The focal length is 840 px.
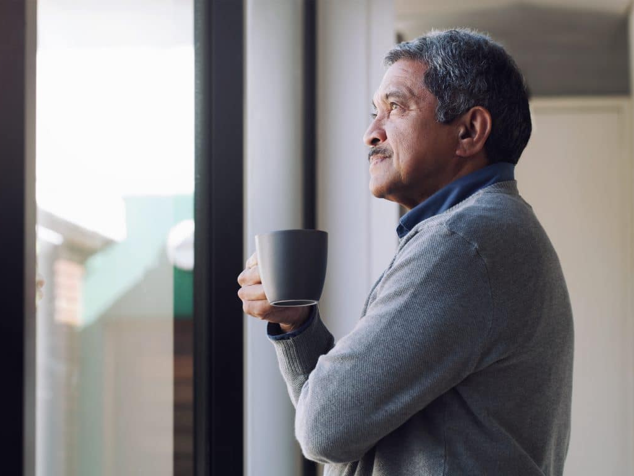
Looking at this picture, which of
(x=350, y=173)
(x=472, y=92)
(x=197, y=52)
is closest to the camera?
(x=472, y=92)

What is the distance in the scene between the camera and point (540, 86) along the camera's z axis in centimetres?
452

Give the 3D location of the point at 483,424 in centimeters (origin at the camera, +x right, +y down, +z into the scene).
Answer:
(18, 20, 91)

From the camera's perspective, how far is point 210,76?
5.38 feet

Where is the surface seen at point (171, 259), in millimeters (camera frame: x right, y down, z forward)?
(-261, 38, 1513)

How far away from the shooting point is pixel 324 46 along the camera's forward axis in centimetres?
238

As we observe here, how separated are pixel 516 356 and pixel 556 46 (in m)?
3.76

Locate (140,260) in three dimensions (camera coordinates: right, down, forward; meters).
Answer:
(-0.30, 0.04, 1.41)

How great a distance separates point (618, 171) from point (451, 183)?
3.58 meters

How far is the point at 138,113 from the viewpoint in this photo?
1402 mm

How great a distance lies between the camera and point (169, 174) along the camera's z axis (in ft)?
4.96

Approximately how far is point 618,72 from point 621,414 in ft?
5.83

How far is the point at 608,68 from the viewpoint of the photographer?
4455mm

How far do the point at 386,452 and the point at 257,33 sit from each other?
48.6 inches

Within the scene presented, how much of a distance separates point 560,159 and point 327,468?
365 centimetres

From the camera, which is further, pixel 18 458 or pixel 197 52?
pixel 197 52

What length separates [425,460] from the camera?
0.90 meters

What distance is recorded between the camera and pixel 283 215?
202cm

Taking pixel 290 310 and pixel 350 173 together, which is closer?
pixel 290 310

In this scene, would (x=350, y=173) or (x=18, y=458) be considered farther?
(x=350, y=173)

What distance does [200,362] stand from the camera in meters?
1.59

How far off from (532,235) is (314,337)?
11.0 inches

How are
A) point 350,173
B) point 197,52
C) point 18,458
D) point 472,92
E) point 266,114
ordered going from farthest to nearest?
1. point 350,173
2. point 266,114
3. point 197,52
4. point 472,92
5. point 18,458
